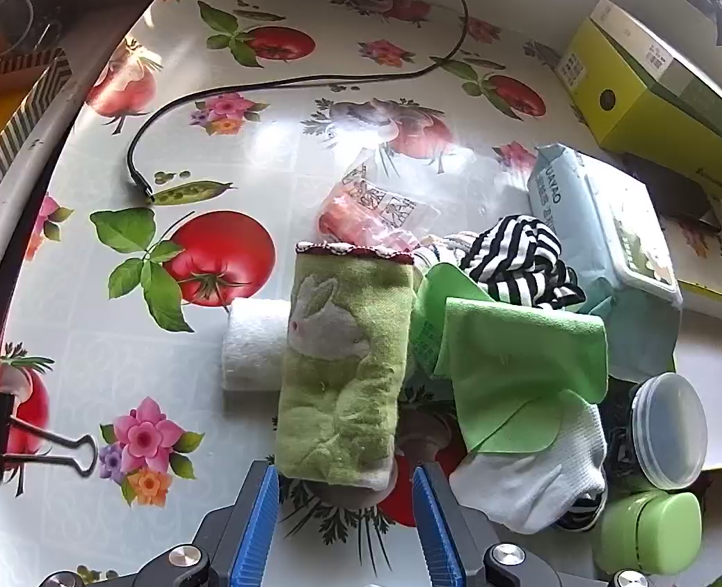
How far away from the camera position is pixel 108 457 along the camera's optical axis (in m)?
0.187

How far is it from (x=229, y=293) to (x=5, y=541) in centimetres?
20.6

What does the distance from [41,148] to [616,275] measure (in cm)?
44.3

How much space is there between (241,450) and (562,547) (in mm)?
203

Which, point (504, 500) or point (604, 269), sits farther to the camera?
point (604, 269)

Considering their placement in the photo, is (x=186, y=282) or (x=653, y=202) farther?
(x=653, y=202)

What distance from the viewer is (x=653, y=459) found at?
0.183 m

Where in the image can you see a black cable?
[274,84]

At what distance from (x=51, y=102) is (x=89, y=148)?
0.136m

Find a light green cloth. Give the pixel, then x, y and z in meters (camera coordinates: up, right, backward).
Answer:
(518, 371), at (-0.037, 0.079, -0.202)

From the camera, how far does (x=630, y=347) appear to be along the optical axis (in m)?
0.240

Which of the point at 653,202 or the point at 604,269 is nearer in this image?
the point at 604,269

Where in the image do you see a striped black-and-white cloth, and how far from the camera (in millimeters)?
[526,259], 213 millimeters

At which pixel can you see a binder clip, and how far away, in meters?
(51,445), 0.181 meters

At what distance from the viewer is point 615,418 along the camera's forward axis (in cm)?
22.7

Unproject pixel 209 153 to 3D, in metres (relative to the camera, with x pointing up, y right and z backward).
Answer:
(0.104, -0.107, -0.285)

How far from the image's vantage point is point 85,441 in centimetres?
18.7

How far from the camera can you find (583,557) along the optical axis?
0.682ft

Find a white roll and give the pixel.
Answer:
[251,344]

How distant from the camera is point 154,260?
0.793 ft

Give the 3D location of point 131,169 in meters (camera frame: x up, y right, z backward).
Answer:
(0.092, -0.156, -0.259)

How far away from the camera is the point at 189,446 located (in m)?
0.199
